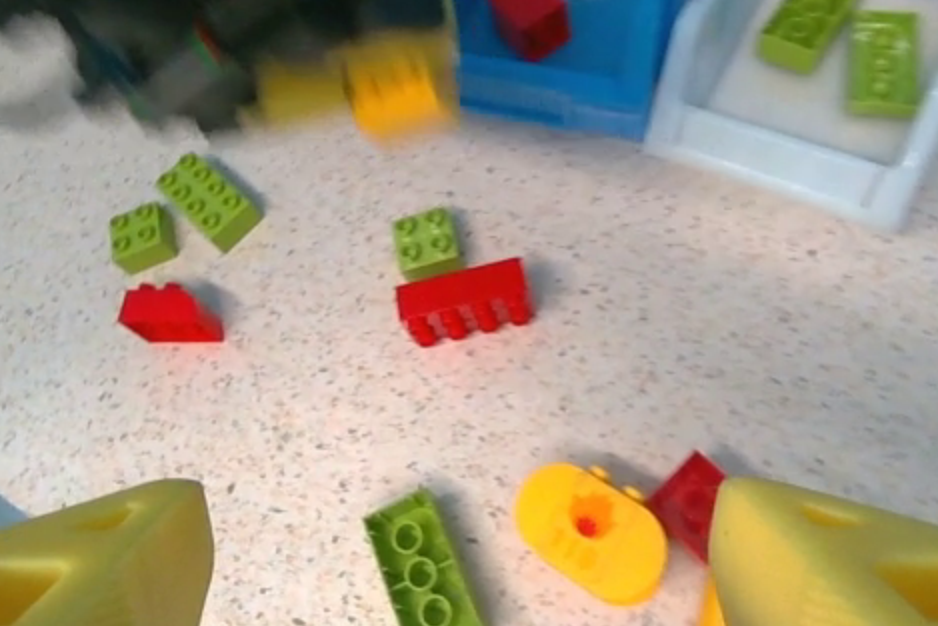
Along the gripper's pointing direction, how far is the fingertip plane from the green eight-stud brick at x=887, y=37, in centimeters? 34.6 cm
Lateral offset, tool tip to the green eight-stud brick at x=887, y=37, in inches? Right by 9.1 in
